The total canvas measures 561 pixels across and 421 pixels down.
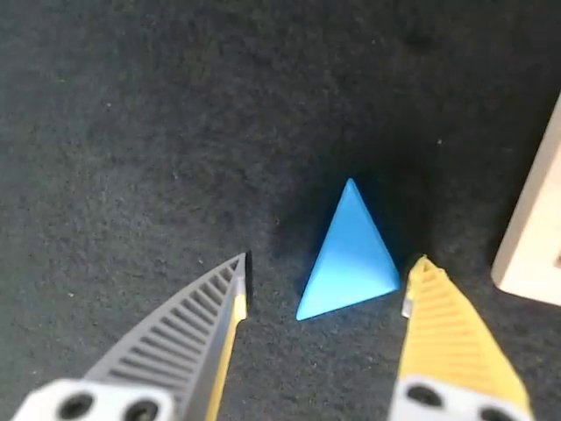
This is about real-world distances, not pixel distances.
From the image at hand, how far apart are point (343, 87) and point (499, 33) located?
1.39 inches

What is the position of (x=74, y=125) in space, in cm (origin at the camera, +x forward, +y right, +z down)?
(12.5, -6.1, -2.5)

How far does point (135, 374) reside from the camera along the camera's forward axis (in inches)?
3.14

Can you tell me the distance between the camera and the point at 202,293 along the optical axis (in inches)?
4.07

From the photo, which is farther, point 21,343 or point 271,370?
point 21,343

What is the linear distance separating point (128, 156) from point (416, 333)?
0.095 m

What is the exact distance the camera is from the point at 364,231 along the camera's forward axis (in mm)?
106

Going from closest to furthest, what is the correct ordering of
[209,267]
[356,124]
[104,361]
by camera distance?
[104,361] < [356,124] < [209,267]

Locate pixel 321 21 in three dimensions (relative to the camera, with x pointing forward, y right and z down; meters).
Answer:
(0.096, 0.012, -0.044)

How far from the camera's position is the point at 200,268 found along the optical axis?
132mm

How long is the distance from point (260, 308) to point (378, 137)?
0.067 meters

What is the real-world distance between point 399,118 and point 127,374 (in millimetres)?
84

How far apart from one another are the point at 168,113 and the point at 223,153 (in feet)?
0.065

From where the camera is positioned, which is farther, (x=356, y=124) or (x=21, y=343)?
(x=21, y=343)

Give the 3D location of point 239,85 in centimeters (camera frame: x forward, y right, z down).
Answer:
(10.7, -0.8, -3.2)

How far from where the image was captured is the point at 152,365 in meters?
0.082

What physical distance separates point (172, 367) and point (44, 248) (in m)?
0.092

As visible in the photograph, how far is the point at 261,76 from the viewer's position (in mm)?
105

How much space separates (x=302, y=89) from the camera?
10.3cm

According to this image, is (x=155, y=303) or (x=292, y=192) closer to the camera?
(x=292, y=192)

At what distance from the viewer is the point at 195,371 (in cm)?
8.1

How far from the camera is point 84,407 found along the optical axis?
2.79 inches

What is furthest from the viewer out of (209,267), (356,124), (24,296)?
(24,296)
